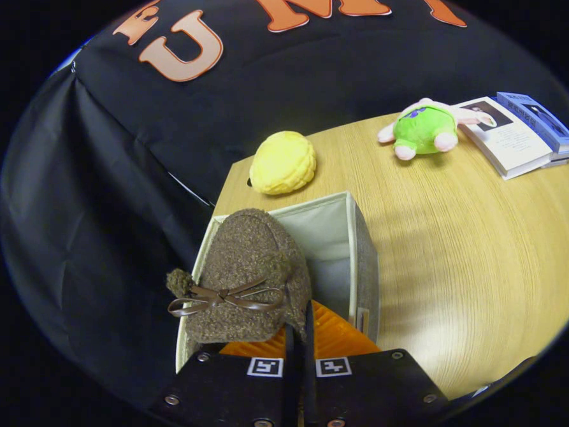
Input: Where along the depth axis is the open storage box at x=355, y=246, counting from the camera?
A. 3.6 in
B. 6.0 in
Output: B
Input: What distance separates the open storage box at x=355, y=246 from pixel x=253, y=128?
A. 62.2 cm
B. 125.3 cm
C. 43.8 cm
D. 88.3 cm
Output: A
